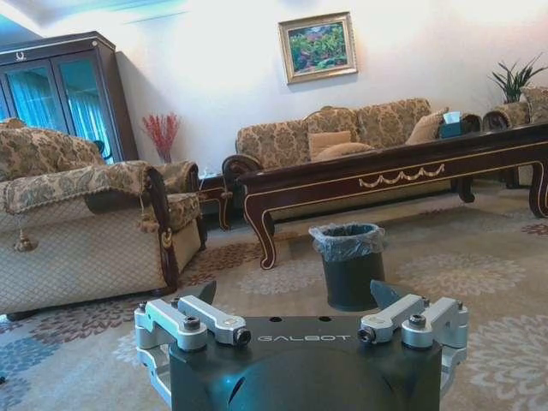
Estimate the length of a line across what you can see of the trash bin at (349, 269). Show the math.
Physical span ≈ 33.4 cm
Endpoints: (346, 225), (352, 310)
Span in the image = sqrt((352 - 346)^2 + (310 - 225)^2) = 85 px
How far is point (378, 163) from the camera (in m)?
1.747
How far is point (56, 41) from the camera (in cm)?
323.8
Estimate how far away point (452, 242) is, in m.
1.708
